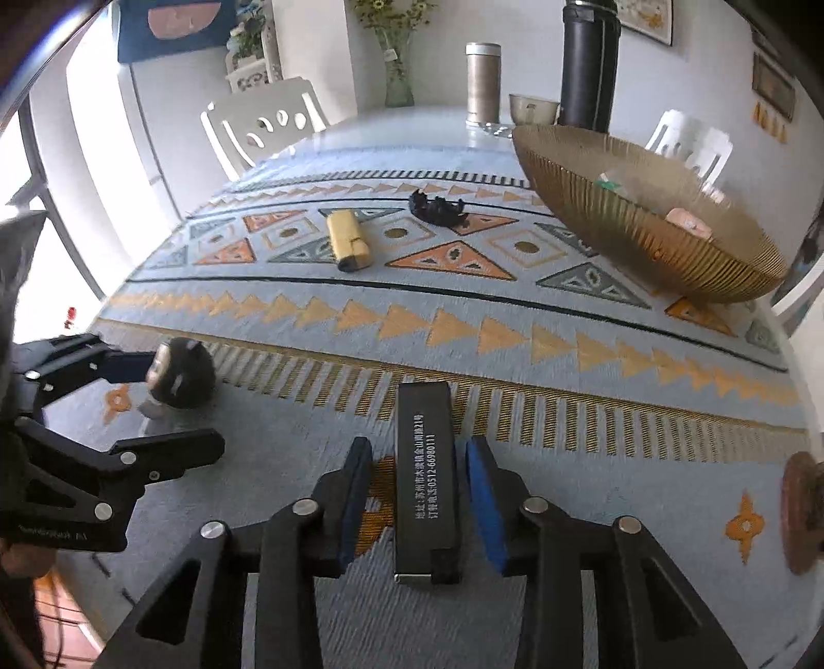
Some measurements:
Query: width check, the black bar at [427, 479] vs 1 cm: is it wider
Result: yes
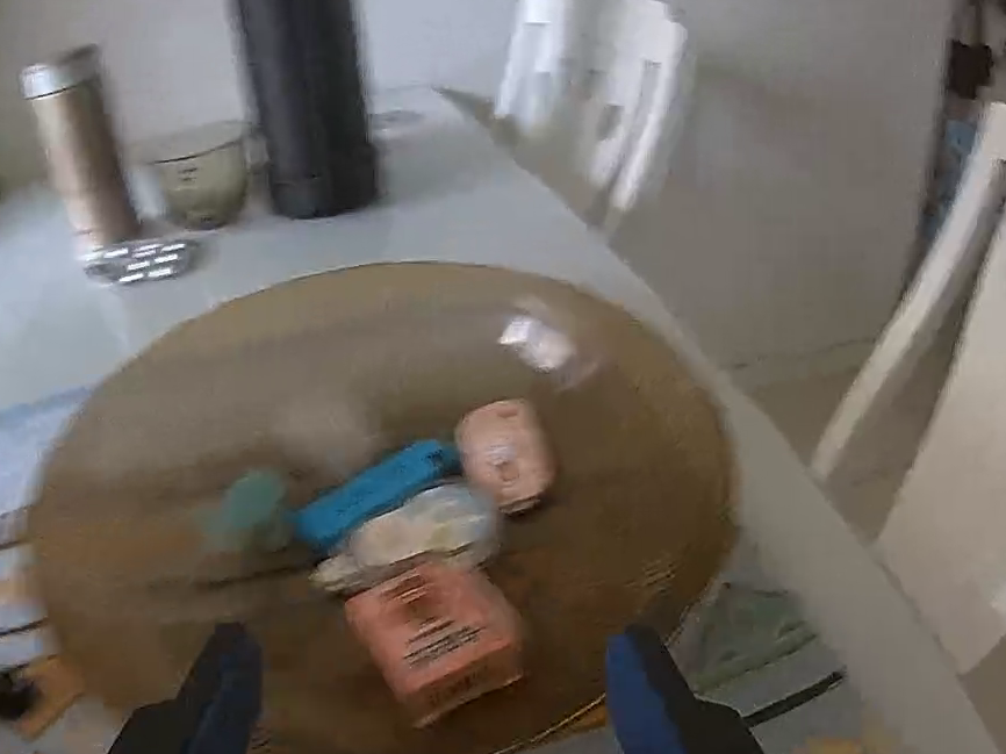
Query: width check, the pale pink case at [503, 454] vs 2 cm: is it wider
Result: yes
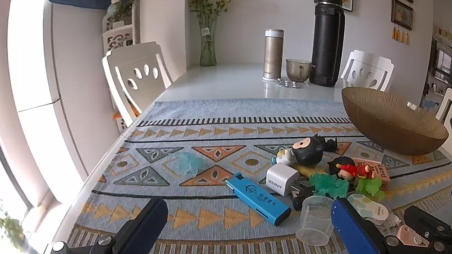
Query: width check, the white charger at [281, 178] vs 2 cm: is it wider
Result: yes
